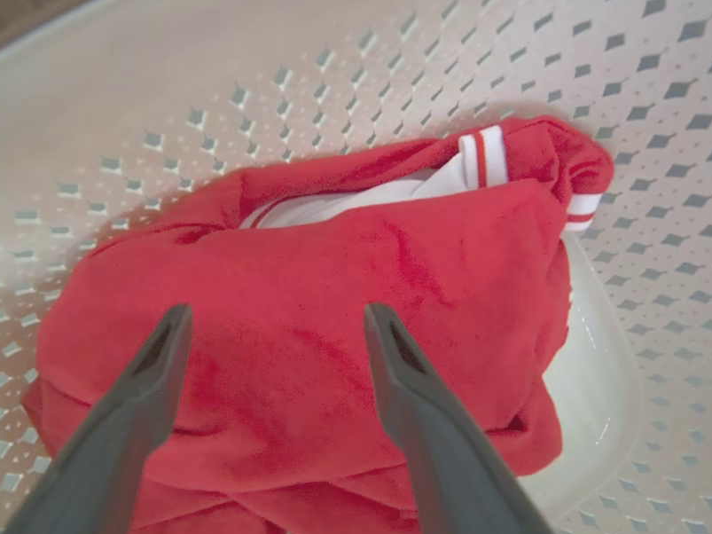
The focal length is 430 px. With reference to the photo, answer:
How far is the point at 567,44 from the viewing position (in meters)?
0.171

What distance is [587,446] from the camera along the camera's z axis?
21.0 cm

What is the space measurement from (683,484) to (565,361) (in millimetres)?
66

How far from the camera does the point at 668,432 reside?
0.192 metres

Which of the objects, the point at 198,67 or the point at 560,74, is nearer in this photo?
the point at 198,67

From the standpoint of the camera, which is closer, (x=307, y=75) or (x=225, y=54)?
(x=225, y=54)

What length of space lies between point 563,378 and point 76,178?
0.743 feet

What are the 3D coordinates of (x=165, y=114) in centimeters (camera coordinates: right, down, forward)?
(-5.4, -4.4, 11.8)

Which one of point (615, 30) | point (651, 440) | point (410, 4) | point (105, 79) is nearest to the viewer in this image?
point (105, 79)

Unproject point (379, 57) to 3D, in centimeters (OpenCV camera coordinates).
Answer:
(0.7, -7.0, 15.1)

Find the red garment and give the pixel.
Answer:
[347,256]

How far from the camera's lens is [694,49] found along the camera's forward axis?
150 mm

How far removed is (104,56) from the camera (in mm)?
90

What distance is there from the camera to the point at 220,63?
115mm

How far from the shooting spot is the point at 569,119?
19.5 centimetres

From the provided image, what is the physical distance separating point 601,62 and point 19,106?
0.613 ft

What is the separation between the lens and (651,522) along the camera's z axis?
0.561ft

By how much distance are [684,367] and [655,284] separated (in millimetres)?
36
